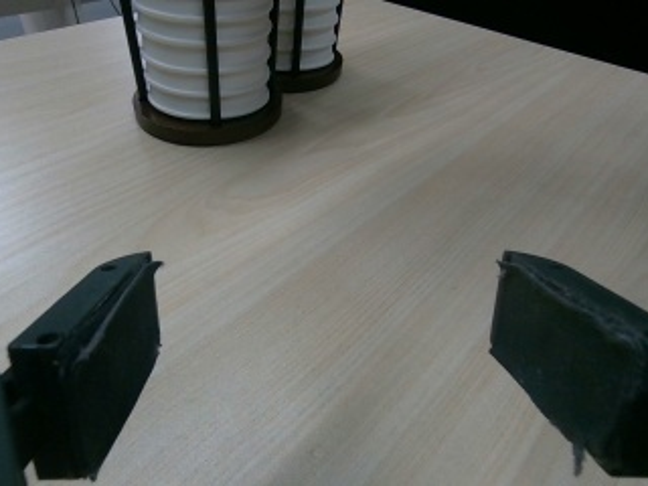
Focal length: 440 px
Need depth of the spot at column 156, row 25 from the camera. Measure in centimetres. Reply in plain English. From the lens, the spot at column 156, row 25 is about 23.2 centimetres away.
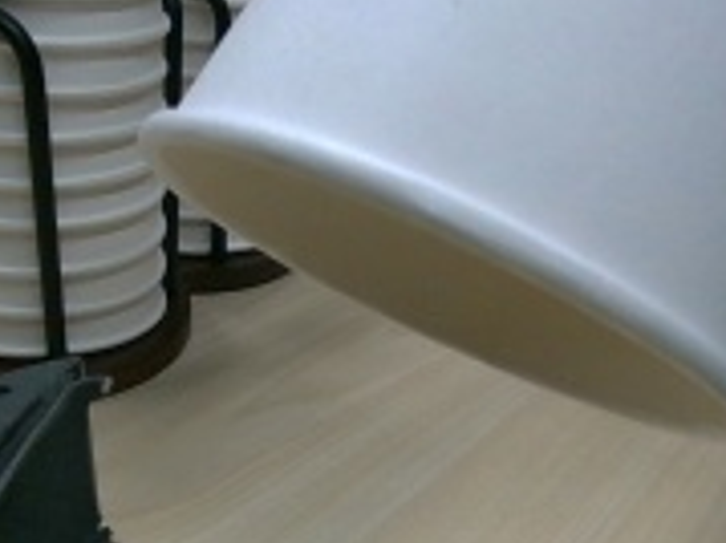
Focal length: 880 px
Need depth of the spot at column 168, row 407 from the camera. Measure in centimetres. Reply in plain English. From the lens, the spot at column 168, row 407 is about 29.1 centimetres away.
